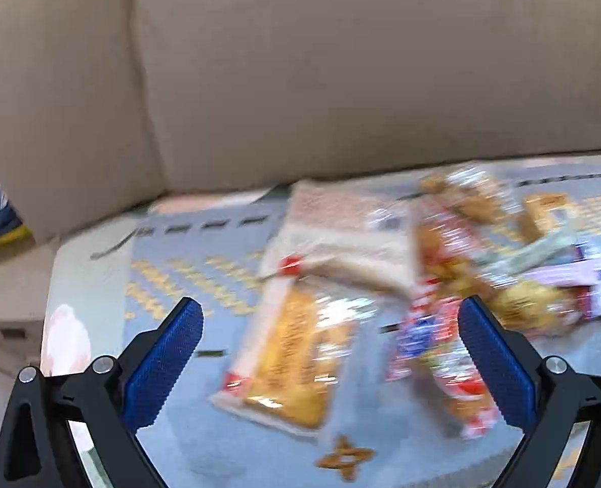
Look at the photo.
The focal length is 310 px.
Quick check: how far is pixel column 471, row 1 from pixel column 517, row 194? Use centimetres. It's about 22.8 cm.
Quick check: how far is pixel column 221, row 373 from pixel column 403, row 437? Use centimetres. It's about 15.7 cm.
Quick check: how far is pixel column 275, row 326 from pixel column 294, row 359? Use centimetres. It's about 3.1 cm.
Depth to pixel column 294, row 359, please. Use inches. It's 8.9 in away.
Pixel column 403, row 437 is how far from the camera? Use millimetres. 204 mm from the camera.
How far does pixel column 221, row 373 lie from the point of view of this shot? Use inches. Somewhere near 9.5 in.
